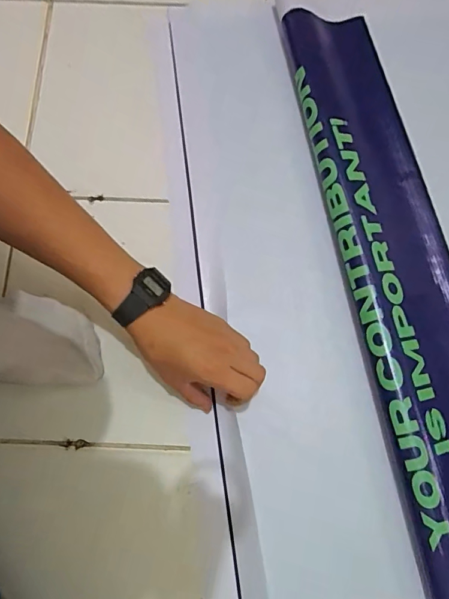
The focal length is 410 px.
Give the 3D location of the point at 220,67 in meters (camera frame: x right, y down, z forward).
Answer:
(-0.003, -0.307, 0.604)

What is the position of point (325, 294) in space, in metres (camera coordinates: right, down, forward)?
(0.128, -0.003, 0.512)

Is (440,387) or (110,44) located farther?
(110,44)

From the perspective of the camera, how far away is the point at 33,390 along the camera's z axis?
46.8 centimetres

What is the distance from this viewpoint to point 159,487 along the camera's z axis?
42.6cm

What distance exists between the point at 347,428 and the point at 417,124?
664mm

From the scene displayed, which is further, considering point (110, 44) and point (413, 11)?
point (413, 11)

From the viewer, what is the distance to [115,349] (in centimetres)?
48.0

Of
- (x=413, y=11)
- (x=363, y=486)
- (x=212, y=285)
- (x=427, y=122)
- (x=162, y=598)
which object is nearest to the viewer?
(x=162, y=598)

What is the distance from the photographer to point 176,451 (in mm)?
439

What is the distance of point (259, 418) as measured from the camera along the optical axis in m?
0.479

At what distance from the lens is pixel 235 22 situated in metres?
0.609

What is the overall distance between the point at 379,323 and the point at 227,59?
41.7 cm

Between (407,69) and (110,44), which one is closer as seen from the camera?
(110,44)

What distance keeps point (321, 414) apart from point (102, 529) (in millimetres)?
272

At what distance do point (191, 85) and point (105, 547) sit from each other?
58.8 centimetres

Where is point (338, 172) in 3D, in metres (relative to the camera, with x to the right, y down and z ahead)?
(0.136, -0.145, 0.501)

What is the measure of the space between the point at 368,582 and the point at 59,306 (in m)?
0.450

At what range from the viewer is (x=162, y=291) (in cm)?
38.6

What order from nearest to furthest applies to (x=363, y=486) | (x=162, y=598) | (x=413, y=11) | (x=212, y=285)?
(x=162, y=598) → (x=363, y=486) → (x=212, y=285) → (x=413, y=11)

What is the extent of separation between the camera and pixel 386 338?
43.2 centimetres

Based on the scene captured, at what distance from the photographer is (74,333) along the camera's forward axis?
0.466 meters

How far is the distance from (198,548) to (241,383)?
187 millimetres
